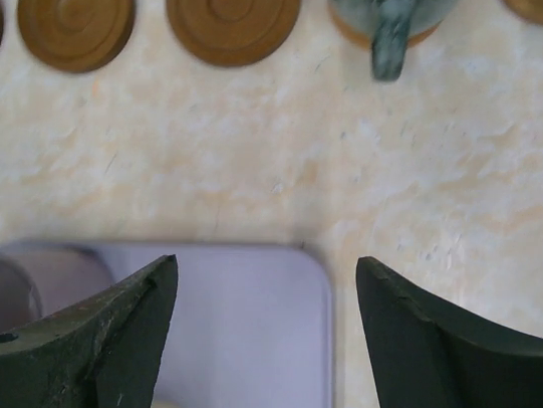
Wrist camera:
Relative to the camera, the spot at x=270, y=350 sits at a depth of 299 mm.
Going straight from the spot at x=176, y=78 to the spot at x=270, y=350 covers 229 mm.
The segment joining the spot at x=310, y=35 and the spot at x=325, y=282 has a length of 189 mm.
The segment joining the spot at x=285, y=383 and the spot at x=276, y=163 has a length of 168 mm.
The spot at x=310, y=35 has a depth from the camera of 304 mm.
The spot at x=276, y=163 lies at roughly 306 mm from the camera.
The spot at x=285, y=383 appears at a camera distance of 296 mm.
